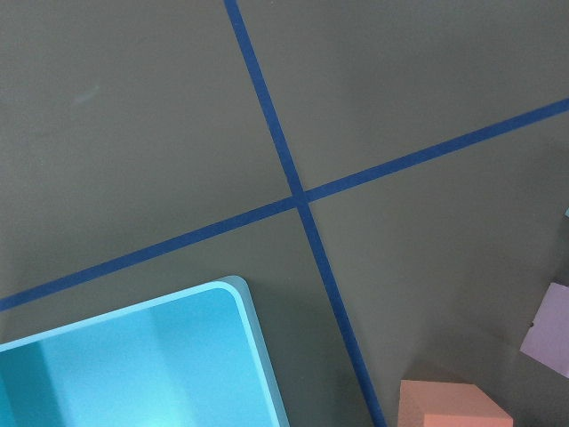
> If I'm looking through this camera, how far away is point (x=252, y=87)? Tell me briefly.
Roughly 34.8 cm.
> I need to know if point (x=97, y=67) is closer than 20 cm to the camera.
Nope
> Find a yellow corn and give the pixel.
I can't spot any yellow corn.
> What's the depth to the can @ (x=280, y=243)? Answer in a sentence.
I don't see the can anywhere in the frame.
